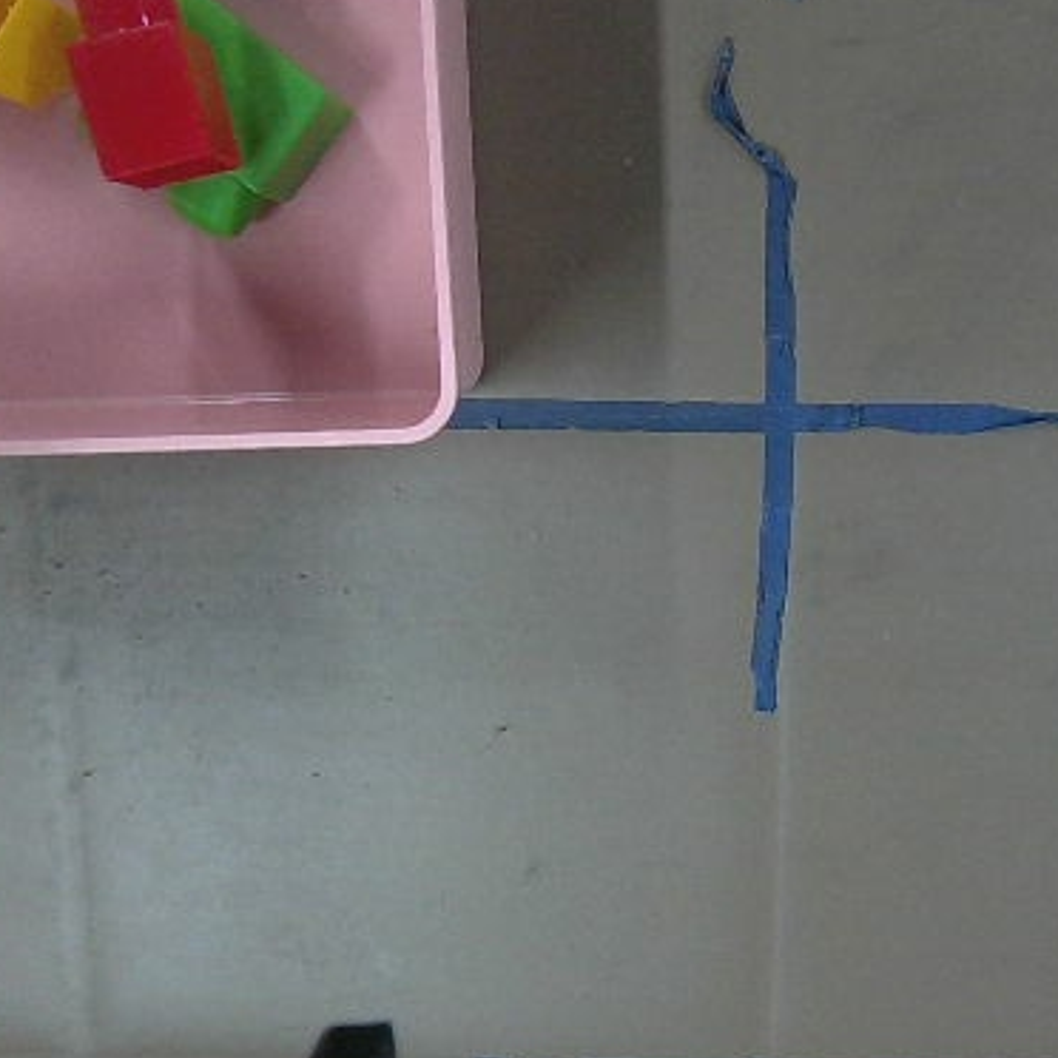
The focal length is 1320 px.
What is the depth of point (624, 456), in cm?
44.8
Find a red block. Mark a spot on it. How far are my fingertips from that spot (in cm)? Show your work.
Where the fingertips would meet: pixel (791, 1048), depth ≈ 16.0 cm
Red block: pixel (137, 72), depth ≈ 36.8 cm
Ahead = object depth − fingertip depth = 36.8 − 16.0 = 20.8 cm
Right of the fingertips ≈ -16.7 cm
Down from the fingertips ≈ -19.7 cm
Straight-line distance = √(ahead² + right² + down²) = √(20.8² + (-16.7)² + (-19.7)²) = 33.2 cm
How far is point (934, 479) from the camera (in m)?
0.45
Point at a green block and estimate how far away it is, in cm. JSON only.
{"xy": [265, 120], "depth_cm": 39.8}
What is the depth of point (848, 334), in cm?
44.0
